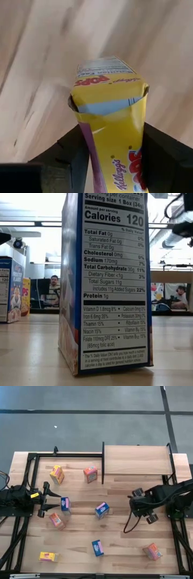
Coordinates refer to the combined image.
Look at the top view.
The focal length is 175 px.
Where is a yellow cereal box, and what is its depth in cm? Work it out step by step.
Location: (110, 123)
Endpoints: (78, 124), (143, 124)
Size in the image = 143 - 78 = 65 px
Real size ~ 2.8 cm
Depth = focal length * real size / size in the image = 175 * 2.8 / 65 = 7.5 cm
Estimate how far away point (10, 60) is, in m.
0.202
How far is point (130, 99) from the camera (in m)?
0.070
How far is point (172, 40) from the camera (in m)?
0.224
